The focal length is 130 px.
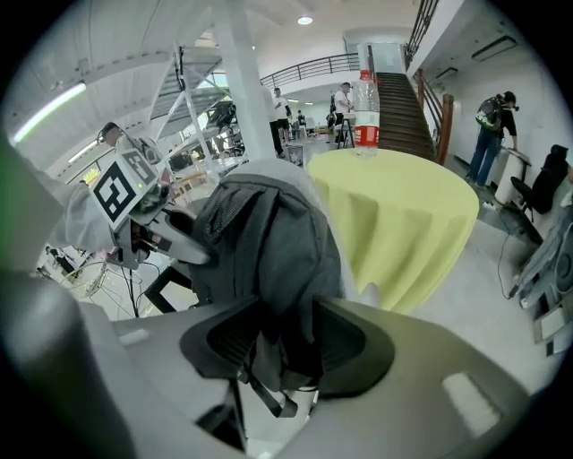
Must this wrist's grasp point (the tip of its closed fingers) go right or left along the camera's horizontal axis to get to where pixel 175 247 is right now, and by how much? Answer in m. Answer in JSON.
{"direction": "left", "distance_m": 0.140}

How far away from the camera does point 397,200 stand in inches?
8.76

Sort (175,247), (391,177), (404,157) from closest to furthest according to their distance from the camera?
(175,247)
(391,177)
(404,157)

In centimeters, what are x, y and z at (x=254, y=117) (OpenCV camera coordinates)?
(-32.0, -110.1, 110.0)

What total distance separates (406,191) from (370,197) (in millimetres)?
98

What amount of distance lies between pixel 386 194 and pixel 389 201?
0.95 inches

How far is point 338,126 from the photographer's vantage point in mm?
2288

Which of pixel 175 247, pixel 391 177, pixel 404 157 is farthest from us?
pixel 404 157

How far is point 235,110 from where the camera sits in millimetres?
1059

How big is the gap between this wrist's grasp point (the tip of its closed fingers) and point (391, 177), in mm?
395

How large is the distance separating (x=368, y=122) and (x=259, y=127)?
122.4cm

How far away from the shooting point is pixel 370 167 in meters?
0.363

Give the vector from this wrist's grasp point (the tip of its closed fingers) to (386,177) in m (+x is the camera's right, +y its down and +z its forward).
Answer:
(0.271, -0.191, 0.193)

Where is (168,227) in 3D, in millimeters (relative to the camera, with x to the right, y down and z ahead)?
(-163, -2, 152)

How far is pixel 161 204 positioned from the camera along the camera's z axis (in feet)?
0.528

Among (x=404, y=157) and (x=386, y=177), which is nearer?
(x=386, y=177)

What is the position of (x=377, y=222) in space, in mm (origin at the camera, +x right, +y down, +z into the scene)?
(191, -13, 255)

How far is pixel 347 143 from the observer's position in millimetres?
2542

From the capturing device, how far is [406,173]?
0.307m

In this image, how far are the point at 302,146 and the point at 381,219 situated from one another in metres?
1.971

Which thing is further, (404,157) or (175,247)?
(404,157)

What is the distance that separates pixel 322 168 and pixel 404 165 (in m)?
0.303

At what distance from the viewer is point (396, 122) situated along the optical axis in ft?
6.570

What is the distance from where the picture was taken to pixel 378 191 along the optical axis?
255 millimetres

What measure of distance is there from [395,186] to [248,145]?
1492mm
